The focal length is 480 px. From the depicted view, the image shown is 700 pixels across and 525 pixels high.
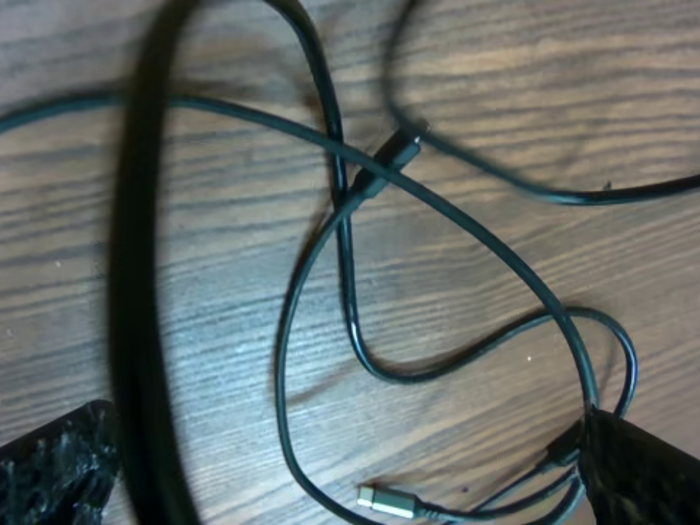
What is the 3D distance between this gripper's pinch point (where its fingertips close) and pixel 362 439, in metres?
0.14

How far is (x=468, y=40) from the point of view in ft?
0.52

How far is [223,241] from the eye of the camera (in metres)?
0.16

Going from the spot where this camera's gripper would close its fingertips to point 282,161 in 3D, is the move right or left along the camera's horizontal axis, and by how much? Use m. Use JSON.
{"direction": "left", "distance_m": 0.023}

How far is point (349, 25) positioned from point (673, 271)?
199 mm

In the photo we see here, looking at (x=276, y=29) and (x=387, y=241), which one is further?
(x=387, y=241)

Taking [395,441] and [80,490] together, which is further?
[395,441]

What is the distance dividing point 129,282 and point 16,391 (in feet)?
0.19

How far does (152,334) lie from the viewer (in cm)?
17.1

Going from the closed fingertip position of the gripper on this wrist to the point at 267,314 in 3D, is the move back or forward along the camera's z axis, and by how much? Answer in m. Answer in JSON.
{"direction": "forward", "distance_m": 0.085}

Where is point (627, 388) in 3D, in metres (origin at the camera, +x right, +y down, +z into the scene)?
(0.152, 0.069, 0.256)

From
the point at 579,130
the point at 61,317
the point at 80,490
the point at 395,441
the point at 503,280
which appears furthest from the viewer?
the point at 395,441

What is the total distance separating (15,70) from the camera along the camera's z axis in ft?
0.42

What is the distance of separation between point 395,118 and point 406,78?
0.044 ft

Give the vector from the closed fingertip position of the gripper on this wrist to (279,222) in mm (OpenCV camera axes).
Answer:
(-25, -48, 71)

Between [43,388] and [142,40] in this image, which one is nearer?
[142,40]

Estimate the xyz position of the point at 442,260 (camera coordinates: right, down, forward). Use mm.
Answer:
(38, -1, 192)

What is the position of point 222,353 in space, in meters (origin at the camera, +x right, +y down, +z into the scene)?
(-0.049, 0.035, 0.182)

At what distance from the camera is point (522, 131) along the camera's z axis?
178 millimetres

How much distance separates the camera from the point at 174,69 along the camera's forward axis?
13.9 centimetres

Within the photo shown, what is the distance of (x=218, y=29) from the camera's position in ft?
0.45

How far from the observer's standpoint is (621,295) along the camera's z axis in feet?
0.75

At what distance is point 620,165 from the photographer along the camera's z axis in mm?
197

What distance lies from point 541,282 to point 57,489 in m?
0.19

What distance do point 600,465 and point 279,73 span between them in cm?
13.3

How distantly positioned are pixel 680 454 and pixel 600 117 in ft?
0.49

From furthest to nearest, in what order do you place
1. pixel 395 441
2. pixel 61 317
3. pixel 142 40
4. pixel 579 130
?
pixel 395 441 > pixel 579 130 > pixel 61 317 > pixel 142 40
